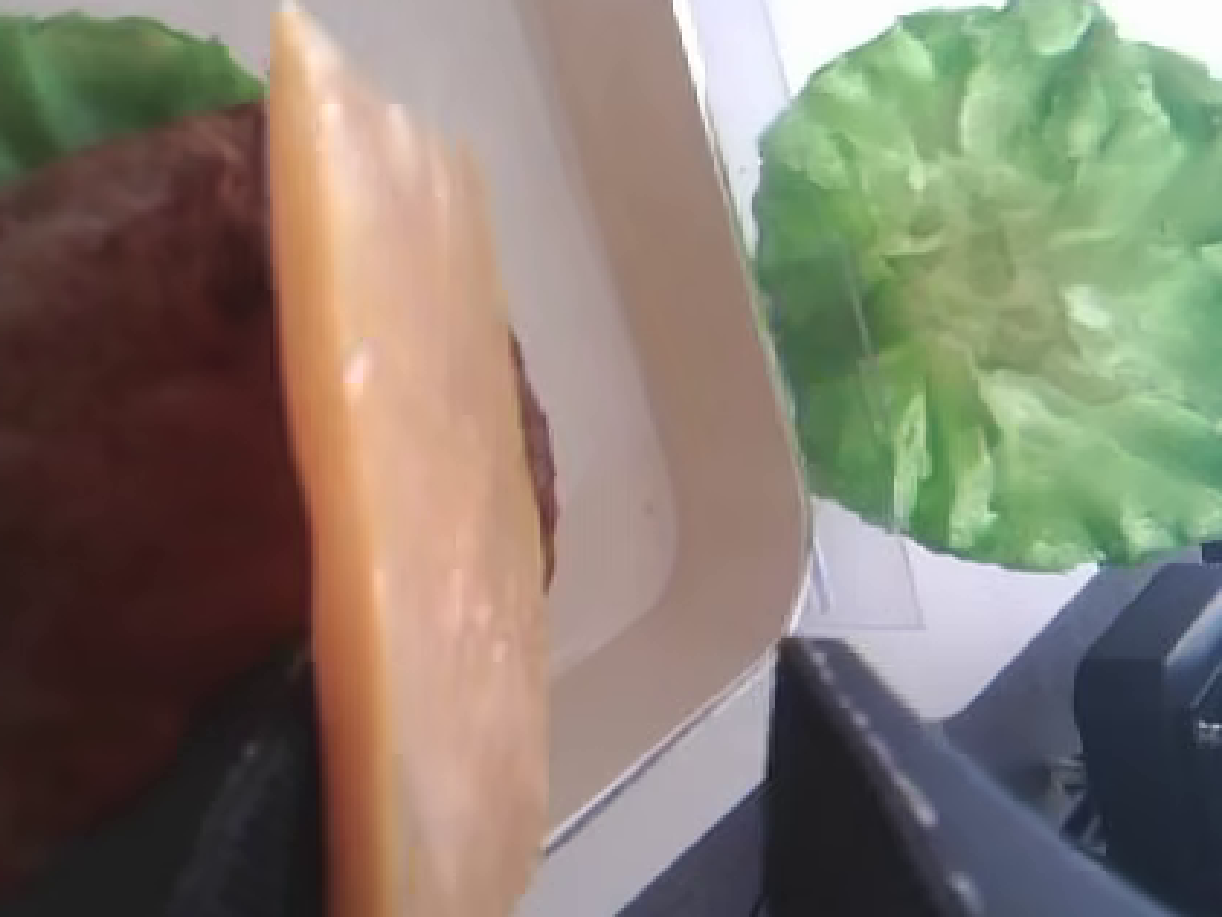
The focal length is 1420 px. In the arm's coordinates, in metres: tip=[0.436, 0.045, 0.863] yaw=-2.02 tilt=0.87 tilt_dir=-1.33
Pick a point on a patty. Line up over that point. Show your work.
Patty: at (59, 576)
Where the gripper would land: (82, 649)
Gap right in the picture ~ -0.024 m
Gap up in the picture ~ 0.010 m
Picture right, in the arm's axes = (cos(yaw), sin(yaw)) = (cos(-2.02), sin(-2.02)) = (-0.434, -0.901)
Picture up, in the arm's axes = (-sin(yaw), cos(yaw)) = (0.901, -0.434)
Move = gap right * picture right + gap up * picture up = -0.024 * (-0.434, -0.901) + 0.010 * (0.901, -0.434) = (0.019, 0.017) m
Target = tip + move = (0.436, 0.045) + (0.019, 0.017) = (0.455, 0.062) m
Distance to move = sqrt(0.019**2 + 0.017**2) = 0.025 m
Lined up already (within 0.02 m)? 0.025 >= 0.02, so no
